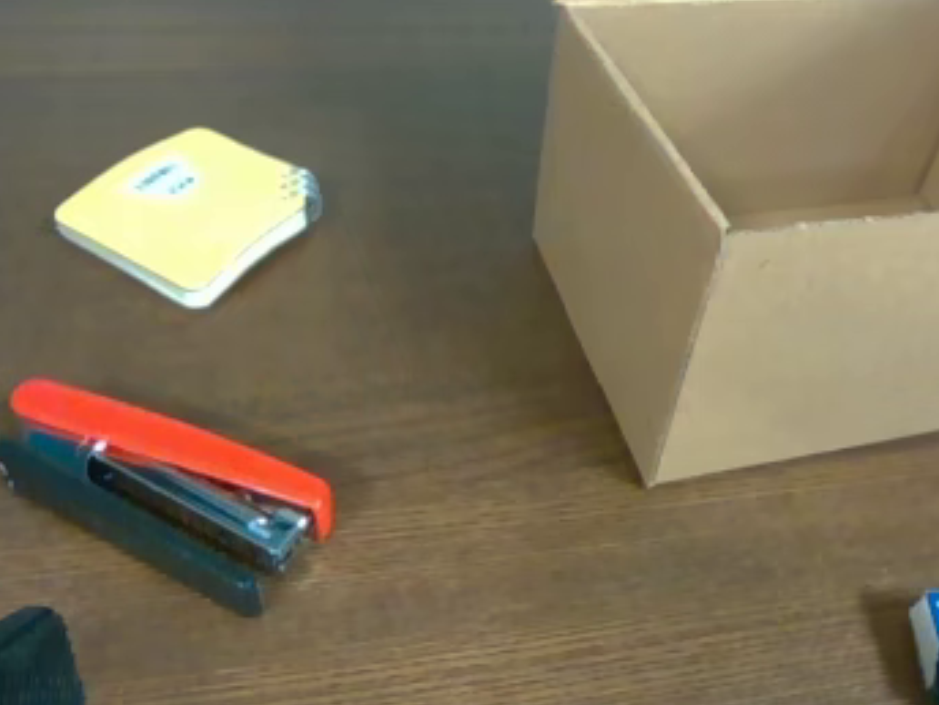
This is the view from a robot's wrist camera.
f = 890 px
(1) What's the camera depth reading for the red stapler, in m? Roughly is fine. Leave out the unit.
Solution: 0.25
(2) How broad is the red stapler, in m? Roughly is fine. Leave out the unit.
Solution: 0.04
